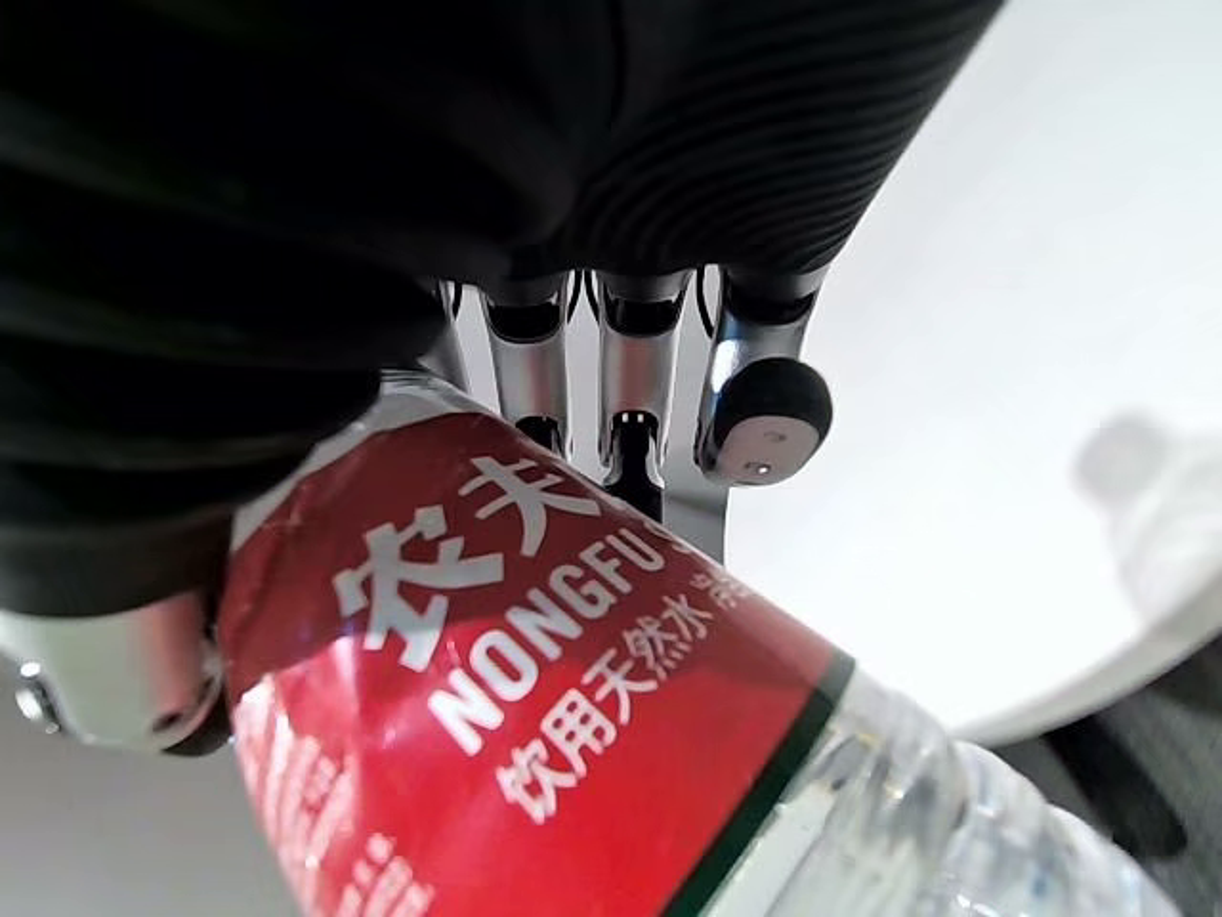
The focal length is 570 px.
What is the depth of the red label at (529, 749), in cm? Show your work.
Actual size ≈ 6.6 cm
Endpoints: (238, 555), (695, 860)
Size in the image = √((695 - 238)² + (860 - 555)²) = 549 px
Depth = focal length × actual size / size in the image = 570 × 6.6 / 549 = 6.9 cm
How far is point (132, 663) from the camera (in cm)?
7.5
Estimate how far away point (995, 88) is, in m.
0.322
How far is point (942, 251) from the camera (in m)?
0.337
